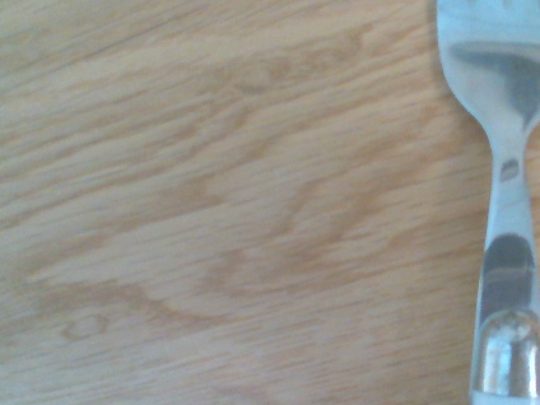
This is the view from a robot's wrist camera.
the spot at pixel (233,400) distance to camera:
15.2 centimetres
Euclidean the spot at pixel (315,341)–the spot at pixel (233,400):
1.9 centimetres
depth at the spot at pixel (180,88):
15.6 centimetres
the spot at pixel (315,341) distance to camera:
15.1 centimetres
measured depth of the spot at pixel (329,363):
15.1 centimetres
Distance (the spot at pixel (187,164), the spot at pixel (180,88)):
1.6 centimetres
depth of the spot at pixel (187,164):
15.5 centimetres
